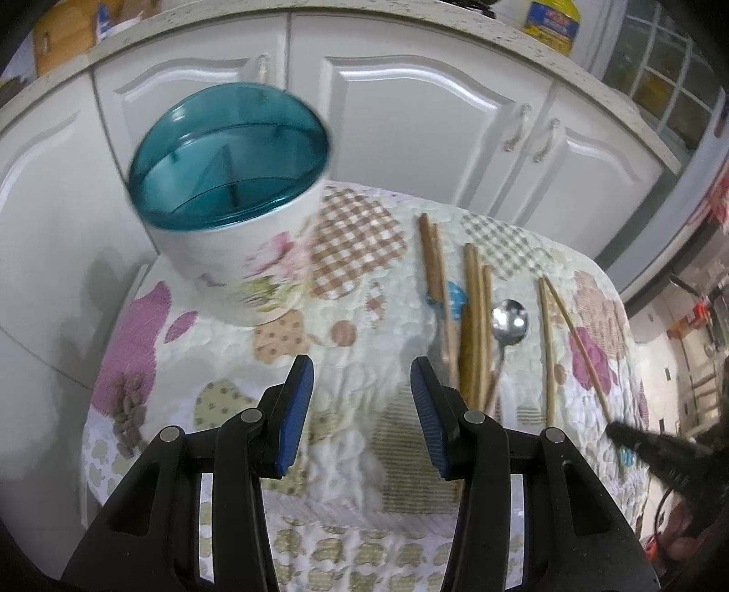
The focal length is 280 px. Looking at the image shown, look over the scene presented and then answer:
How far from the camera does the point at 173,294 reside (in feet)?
0.665

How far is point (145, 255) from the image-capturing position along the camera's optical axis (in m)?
0.640

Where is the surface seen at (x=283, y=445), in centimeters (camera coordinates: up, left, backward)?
(-4.2, 2.2, -7.0)

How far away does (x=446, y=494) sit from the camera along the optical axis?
147 millimetres

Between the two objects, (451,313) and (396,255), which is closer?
(451,313)

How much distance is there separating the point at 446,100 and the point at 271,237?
0.419m

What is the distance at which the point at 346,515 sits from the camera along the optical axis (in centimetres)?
13.5

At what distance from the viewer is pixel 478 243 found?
0.283m

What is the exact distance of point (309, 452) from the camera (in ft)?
0.509

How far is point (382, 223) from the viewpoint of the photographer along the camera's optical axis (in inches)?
10.89

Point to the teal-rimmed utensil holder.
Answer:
(228, 182)

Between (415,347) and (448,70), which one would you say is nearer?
(415,347)

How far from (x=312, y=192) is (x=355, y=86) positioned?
1.192ft

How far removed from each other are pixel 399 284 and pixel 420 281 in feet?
0.068

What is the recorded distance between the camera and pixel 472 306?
0.229 m

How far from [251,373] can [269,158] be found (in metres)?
0.149

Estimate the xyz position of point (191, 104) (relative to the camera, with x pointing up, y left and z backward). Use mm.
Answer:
(129, 113, -129)
